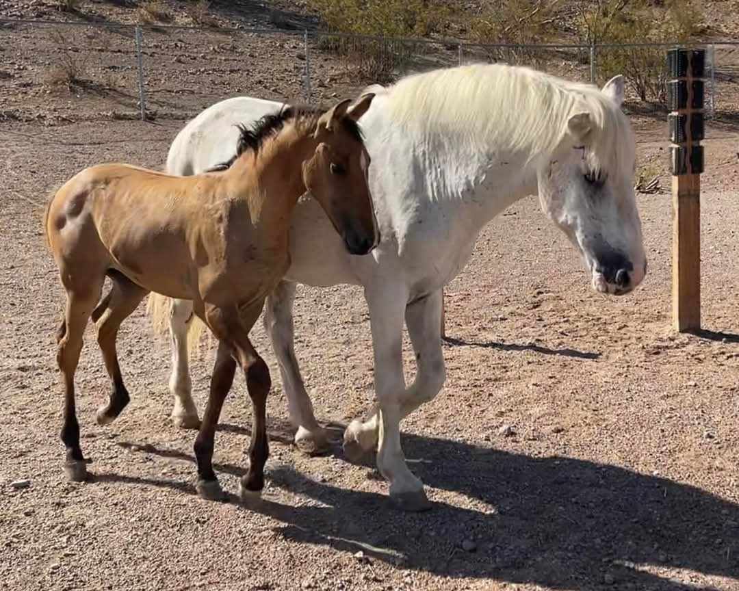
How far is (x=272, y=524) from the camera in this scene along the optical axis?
3568mm

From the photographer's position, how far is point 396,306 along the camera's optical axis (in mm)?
3619

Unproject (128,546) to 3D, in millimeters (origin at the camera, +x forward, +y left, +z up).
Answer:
(3373, 946, -986)

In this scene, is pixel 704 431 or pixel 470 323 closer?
pixel 704 431

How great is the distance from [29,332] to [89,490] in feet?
8.67

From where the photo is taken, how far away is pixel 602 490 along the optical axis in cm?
381

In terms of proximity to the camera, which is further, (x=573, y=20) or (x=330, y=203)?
(x=573, y=20)

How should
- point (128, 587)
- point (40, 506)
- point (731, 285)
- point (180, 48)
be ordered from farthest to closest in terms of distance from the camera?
point (180, 48) → point (731, 285) → point (40, 506) → point (128, 587)

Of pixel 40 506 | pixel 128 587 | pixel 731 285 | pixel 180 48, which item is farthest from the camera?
pixel 180 48

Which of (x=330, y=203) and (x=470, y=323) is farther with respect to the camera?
(x=470, y=323)

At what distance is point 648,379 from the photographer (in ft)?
16.7

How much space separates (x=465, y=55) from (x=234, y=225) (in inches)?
760

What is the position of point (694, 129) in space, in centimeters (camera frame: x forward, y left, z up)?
(595, -225, 115)

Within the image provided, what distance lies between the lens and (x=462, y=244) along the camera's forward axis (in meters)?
3.70

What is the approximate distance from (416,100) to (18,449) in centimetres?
261

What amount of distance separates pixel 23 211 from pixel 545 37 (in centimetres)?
1618

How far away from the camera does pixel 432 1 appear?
24.3m

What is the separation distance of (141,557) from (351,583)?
826 millimetres

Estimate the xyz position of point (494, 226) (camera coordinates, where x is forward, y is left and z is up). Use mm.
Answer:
(9750, -1415, 779)

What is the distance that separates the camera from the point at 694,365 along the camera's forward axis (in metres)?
5.36

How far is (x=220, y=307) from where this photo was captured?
3498 mm

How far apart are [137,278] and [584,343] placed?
321 centimetres

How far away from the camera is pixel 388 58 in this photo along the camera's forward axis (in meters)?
19.8
